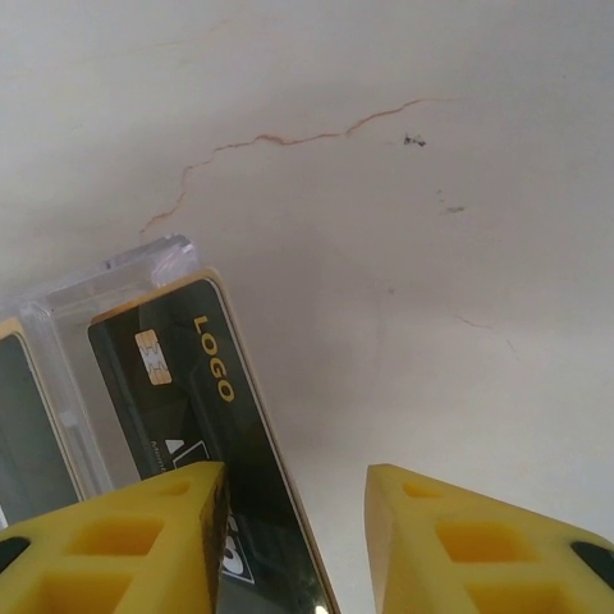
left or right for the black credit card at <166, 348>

left

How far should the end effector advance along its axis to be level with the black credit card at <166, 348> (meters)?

0.020 m

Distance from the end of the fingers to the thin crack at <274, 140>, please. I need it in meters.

0.099 m

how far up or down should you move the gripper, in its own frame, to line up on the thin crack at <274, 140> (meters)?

0.050 m up

